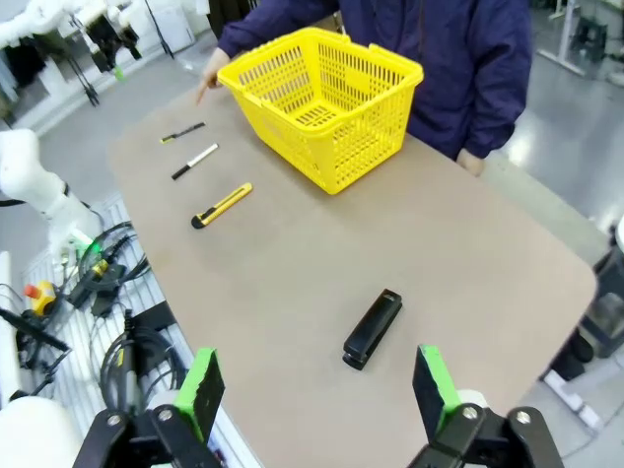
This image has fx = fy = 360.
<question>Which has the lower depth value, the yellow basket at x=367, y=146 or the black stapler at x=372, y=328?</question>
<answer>The black stapler is closer to the camera.</answer>
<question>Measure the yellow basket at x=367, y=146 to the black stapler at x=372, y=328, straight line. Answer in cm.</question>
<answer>31.8 centimetres</answer>
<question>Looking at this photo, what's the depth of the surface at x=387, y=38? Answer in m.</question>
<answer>Depth: 0.712 metres.</answer>
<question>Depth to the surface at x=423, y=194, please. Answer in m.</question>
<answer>Looks like 0.635 metres.</answer>
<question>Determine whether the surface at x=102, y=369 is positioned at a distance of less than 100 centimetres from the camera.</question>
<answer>Yes.</answer>
